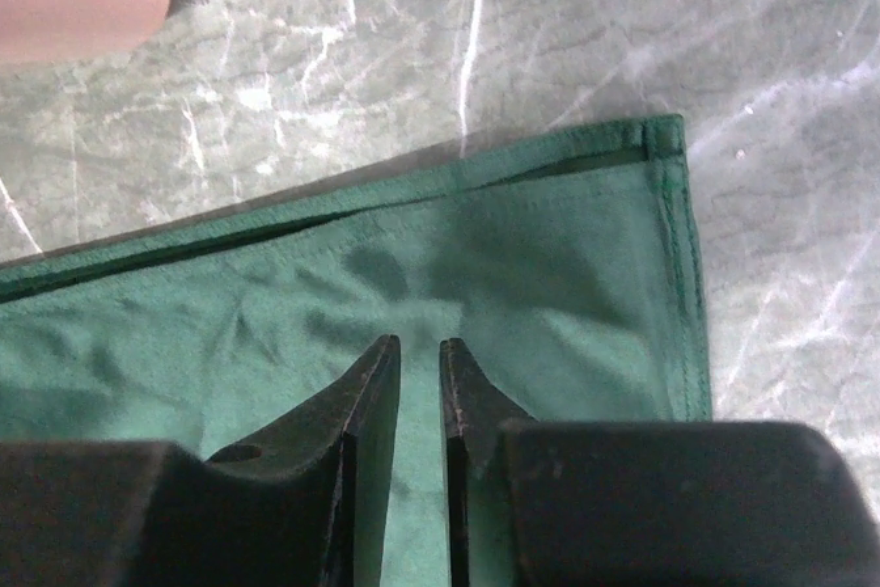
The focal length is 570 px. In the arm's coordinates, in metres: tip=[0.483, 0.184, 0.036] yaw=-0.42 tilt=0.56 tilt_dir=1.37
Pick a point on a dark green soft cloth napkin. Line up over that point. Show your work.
Dark green soft cloth napkin: at (168, 333)
Spot straight below the gripper: (433, 317)
Gap right in the image ≈ -0.086 m
Gap up in the image ≈ -0.009 m
Image right, in the arm's axes = (cos(yaw), sin(yaw)) = (cos(-0.42), sin(-0.42)) = (0.913, -0.408)
Image up, in the arm's axes = (-sin(yaw), cos(yaw)) = (0.408, 0.913)
Move = gap right · image right + gap up · image up = -0.086 · (0.913, -0.408) + (-0.009) · (0.408, 0.913) = (-0.082, 0.027) m
Goal = tip + move = (0.483, 0.184) + (-0.082, 0.027) = (0.401, 0.211) m
Distance to move = √((-0.082)² + 0.027²) = 0.086 m
Lined up before moving (within 0.02 m)? 0.086 ≥ 0.02, so no
